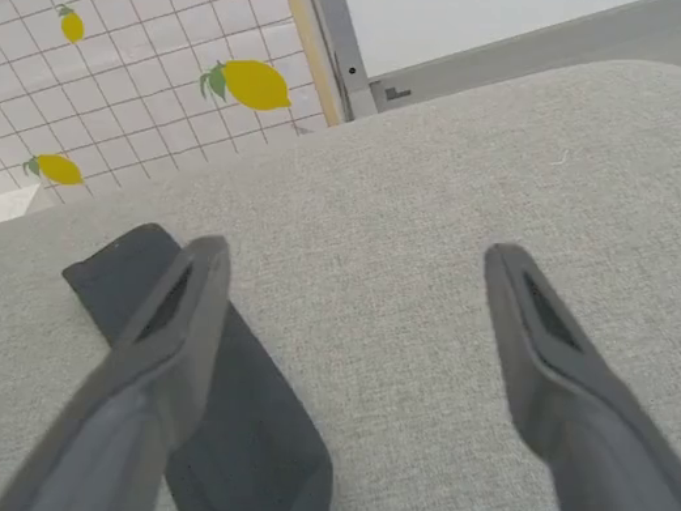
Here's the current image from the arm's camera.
The estimated depth of the spot at pixel [473, 454] from the camera is 22.8 cm.
The actual distance between the spot at pixel [262, 238] and the spot at pixel [473, 454] is close to 16.4 cm.
Measured from the camera, the spot at pixel [639, 132] is 34.9 cm away.
From the lens, the spot at pixel [262, 238] is about 34.4 cm away.
In the real scene, the spot at pixel [639, 132] and the spot at pixel [285, 254] are separated by 20.3 cm, point to point.
